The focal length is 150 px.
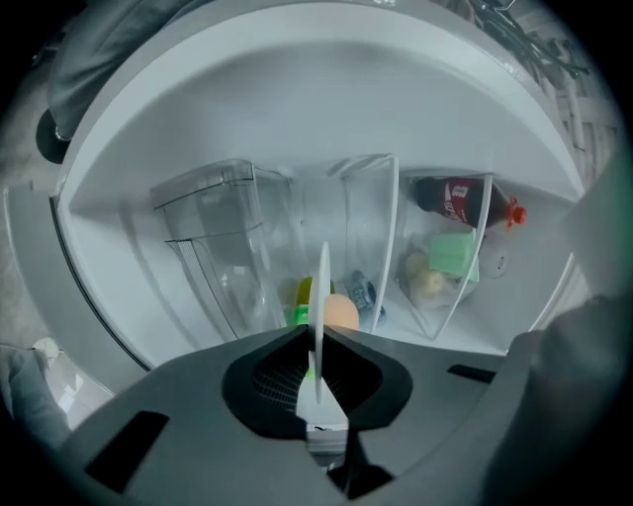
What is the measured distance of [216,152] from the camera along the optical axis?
3.39 inches

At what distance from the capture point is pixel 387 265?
0.675 ft

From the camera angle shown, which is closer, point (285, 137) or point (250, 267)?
point (285, 137)

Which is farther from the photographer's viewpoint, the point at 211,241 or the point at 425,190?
the point at 425,190

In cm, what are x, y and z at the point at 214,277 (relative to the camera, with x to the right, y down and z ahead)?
(-13.4, 3.1, 17.5)

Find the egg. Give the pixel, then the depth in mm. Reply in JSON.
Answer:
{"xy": [342, 312], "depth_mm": 128}

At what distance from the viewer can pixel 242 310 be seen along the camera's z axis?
0.672 ft

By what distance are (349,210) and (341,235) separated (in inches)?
3.35

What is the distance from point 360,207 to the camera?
17.56 inches

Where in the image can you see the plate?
[320, 307]

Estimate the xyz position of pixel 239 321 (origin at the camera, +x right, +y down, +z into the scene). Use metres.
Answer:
(-0.120, 0.109, 0.213)

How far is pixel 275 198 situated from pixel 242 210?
144mm

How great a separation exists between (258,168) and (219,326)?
0.26m

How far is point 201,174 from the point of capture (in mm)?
120

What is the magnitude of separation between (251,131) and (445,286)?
532mm

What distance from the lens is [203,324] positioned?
0.22 meters

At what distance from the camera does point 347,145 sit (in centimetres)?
12.4

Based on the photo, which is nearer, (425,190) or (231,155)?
(231,155)

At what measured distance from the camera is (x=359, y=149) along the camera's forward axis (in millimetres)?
138
